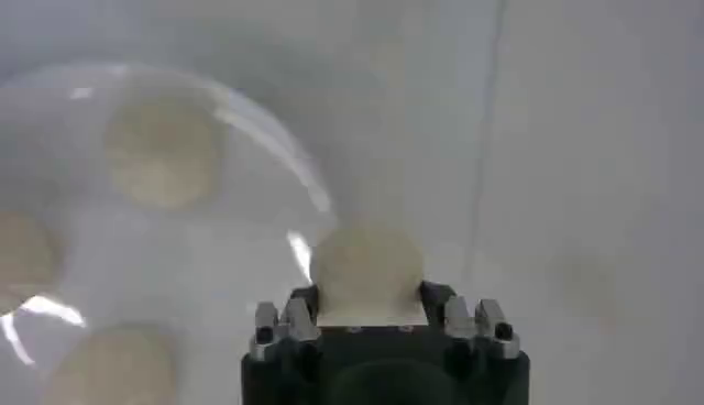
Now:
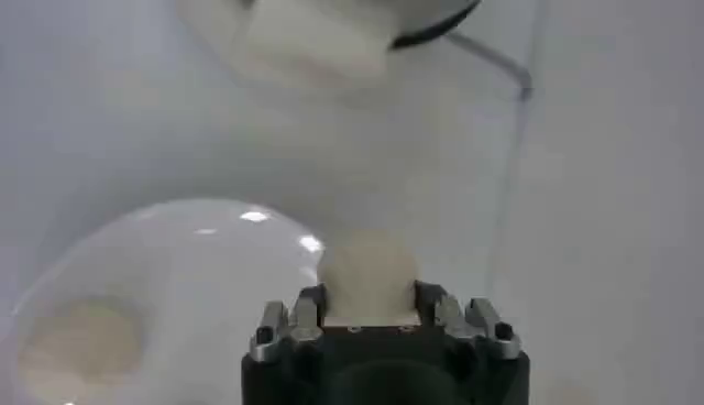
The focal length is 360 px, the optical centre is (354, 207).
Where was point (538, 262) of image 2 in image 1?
[531, 149]
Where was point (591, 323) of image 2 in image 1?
[588, 215]
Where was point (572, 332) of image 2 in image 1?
[570, 226]
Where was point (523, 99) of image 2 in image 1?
out of view
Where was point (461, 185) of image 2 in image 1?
[440, 59]
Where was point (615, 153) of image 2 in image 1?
[608, 28]
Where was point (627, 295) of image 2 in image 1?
[624, 185]
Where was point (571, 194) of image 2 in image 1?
[563, 73]
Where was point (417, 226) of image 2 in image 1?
[392, 106]
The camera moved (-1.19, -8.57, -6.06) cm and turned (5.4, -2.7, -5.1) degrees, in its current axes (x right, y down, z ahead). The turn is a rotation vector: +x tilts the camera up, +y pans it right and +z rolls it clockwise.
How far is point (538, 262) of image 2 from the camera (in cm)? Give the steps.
Same point in image 1: (531, 149)
Lens distortion: small
Corrected for the turn = (531, 149) rotated by (-5.4, 2.7, 5.1) degrees = (554, 199)
Parallax in y = 199 − 262 = -63 px
Pixels from centre = 199 − 207 = -8 px
Depth = (focal length × move down − pixels from centre × move ahead) / parallax = (360 × (-8.57) − (-8) × (-6.06)) / (-63) = (-3085.2 − 48.48) / (-63) = -3133.68 / (-63) = 49.7 cm
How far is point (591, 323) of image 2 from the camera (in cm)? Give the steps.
Same point in image 1: (588, 215)
Lens distortion: small
Corrected for the turn = (588, 215) rotated by (-5.4, 2.7, 5.1) degrees = (612, 272)
Parallax in y = 272 − 323 = -51 px
Pixels from centre = 272 − 207 = 65 px
Depth = (focal length × move down − pixels from centre × move ahead) / parallax = (360 × (-8.57) − 65 × (-6.06)) / (-51) = (-3085.2 − (-393.9)) / (-51) = -2691.3 / (-51) = 52.8 cm
